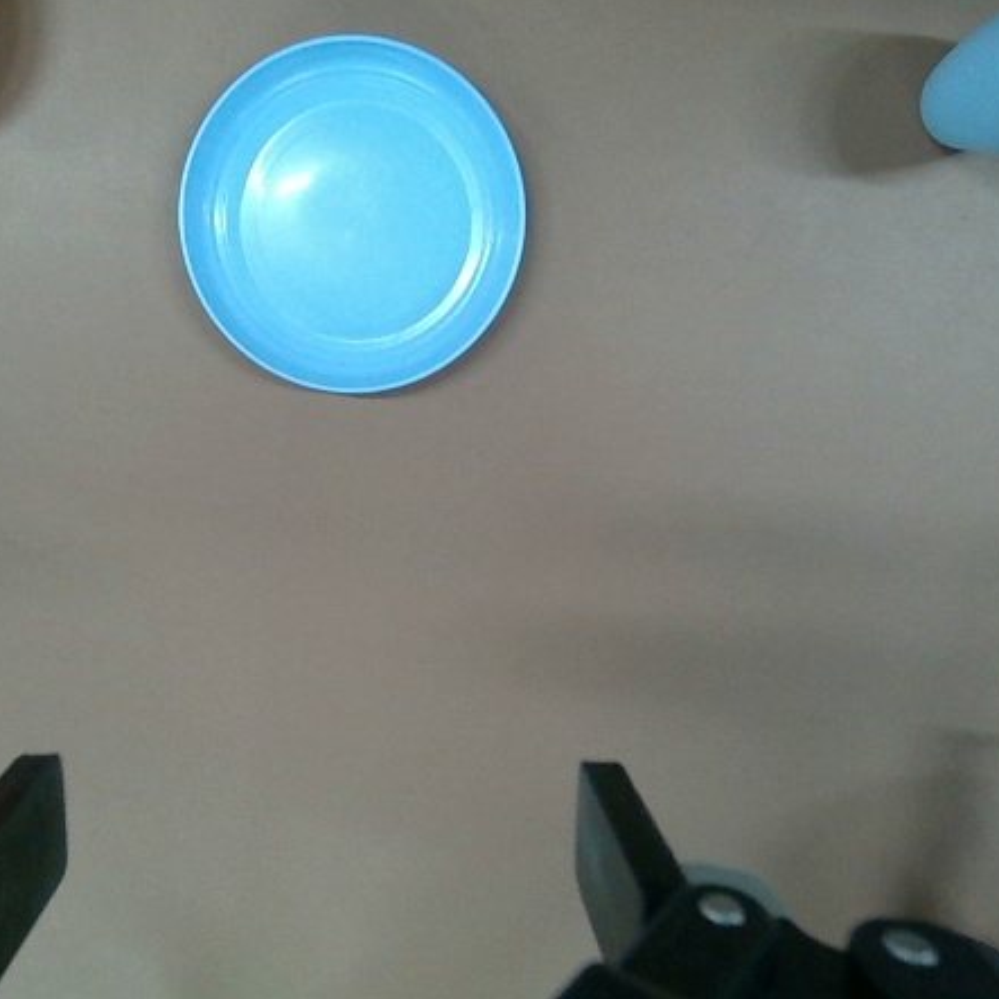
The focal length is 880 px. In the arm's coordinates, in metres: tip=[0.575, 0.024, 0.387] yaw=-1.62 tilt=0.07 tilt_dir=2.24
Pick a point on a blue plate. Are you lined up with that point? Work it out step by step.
Blue plate: at (352, 199)
Where the gripper would land: (397, 457)
Offset right in the picture ≈ -0.024 m
Offset up in the picture ≈ 0.156 m
Picture right, in the arm's axes = (cos(yaw), sin(yaw)) = (cos(-1.62), sin(-1.62)) = (-0.049, -0.999)
Picture up, in the arm's axes = (-sin(yaw), cos(yaw)) = (0.999, -0.049)
Move = offset right × picture right + offset up × picture up = -0.024 × (-0.049, -0.999) + 0.156 × (0.999, -0.049) = (0.157, 0.016) m
New position = tip + move = (0.575, 0.024) + (0.157, 0.016) = (0.732, 0.040) m
Length of the move = √(0.157² + 0.016²) = 0.158 m
Lined up (within 0.02 m)? 0.158 ≥ 0.02, so no
